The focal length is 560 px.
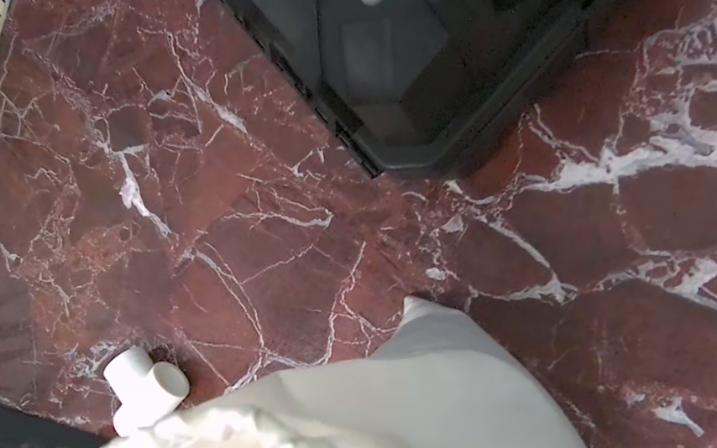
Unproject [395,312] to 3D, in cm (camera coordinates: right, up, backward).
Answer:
(2.4, -5.9, -39.1)

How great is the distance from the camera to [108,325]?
0.481m

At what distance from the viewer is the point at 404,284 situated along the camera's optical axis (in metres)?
0.391

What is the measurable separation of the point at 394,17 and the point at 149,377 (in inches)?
12.64

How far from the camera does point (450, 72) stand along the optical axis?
24.2cm

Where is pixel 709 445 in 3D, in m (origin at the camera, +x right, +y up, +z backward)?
(0.193, -0.117, -0.319)

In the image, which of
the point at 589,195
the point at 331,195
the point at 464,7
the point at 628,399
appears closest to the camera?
the point at 464,7

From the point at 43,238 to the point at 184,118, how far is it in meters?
0.189

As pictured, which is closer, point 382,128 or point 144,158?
point 382,128

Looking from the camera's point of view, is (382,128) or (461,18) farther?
(382,128)

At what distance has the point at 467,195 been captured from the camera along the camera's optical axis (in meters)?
0.383

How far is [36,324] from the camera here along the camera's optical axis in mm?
515

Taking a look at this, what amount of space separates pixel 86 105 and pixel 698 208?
0.479 metres

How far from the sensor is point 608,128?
0.359 metres

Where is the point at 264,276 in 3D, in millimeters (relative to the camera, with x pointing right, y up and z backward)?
(-74, -39, -430)

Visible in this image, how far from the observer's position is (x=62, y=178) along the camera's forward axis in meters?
0.518

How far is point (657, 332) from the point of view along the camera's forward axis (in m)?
0.335

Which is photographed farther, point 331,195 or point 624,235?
point 331,195

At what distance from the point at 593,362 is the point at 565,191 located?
0.320 ft

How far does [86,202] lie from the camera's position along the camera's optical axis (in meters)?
0.504

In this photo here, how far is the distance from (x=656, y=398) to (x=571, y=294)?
72 millimetres

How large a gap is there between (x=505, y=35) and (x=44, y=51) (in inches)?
18.34

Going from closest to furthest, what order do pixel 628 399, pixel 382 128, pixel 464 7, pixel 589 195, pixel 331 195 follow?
pixel 464 7, pixel 382 128, pixel 628 399, pixel 589 195, pixel 331 195
